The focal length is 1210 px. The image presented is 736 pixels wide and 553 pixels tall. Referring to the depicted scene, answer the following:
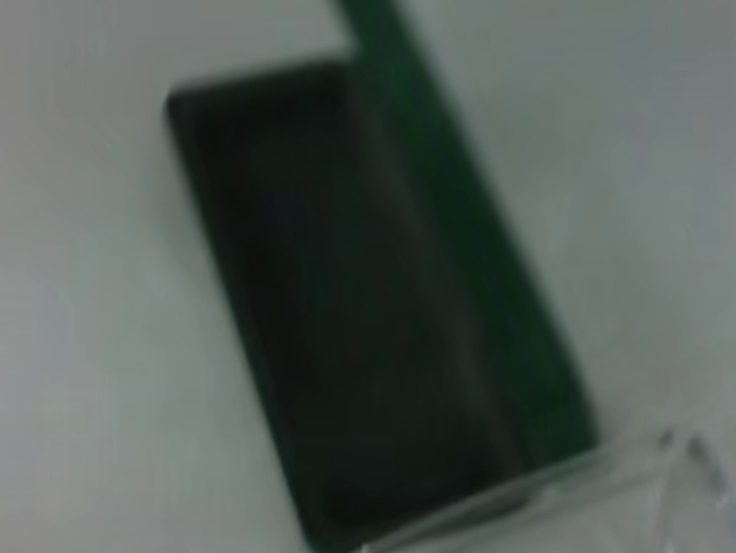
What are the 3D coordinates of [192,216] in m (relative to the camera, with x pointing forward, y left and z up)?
(0.379, 0.054, 0.018)

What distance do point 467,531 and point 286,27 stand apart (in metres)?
0.187

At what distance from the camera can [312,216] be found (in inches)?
14.78

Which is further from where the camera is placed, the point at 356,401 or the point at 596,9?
the point at 596,9

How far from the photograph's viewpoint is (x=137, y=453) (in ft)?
1.111

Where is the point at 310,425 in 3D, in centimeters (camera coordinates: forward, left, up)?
(34.0, 1.6, -4.2)

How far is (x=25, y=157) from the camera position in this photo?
385 mm

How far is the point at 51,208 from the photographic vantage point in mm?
376

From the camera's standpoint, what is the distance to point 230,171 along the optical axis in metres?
0.380

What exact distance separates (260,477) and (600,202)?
0.145 metres

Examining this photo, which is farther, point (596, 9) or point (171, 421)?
point (596, 9)

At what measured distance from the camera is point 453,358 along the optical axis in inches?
13.91

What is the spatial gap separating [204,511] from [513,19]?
0.213m

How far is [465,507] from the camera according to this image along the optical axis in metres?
0.333

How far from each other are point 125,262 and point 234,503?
0.084 m

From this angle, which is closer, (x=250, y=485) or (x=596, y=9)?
(x=250, y=485)

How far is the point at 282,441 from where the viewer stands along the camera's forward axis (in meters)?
0.337

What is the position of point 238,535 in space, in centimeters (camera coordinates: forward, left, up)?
(32.8, 3.5, -7.0)

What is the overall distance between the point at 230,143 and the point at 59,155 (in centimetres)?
5.3

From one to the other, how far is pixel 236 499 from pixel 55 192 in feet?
0.377

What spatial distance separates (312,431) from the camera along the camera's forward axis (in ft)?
1.112
